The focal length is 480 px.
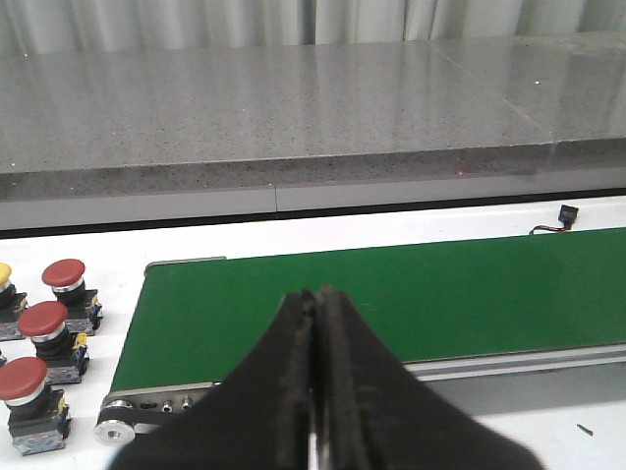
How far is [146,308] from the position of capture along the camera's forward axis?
42.9cm

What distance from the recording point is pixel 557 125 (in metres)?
0.682

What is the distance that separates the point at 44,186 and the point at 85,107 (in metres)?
0.232

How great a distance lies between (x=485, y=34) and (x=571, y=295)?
1.004 meters

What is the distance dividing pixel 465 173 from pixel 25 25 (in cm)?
103.3

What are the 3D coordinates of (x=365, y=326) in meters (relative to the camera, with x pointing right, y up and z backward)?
(0.010, -0.018, -0.096)

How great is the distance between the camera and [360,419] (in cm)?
6.5

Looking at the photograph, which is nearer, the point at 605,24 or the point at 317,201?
the point at 317,201

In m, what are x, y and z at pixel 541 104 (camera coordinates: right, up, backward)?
(0.361, 0.205, -0.755)

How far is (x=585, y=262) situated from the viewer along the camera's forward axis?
1.512ft

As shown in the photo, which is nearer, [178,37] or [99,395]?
[99,395]

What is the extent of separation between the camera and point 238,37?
1169 mm

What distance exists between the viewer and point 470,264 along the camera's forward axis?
46.6cm

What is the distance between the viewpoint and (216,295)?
0.440 m

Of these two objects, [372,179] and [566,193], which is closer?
[372,179]

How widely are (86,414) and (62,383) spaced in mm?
45

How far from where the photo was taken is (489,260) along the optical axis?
471mm

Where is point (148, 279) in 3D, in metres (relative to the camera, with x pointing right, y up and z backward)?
(-0.155, -0.042, -0.460)

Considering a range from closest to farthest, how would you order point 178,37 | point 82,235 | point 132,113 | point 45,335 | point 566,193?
point 45,335, point 82,235, point 566,193, point 132,113, point 178,37

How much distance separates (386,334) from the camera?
0.396 metres

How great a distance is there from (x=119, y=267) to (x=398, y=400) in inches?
22.65

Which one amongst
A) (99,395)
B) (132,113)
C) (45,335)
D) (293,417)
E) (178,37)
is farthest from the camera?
(178,37)

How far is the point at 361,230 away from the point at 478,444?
0.585 m
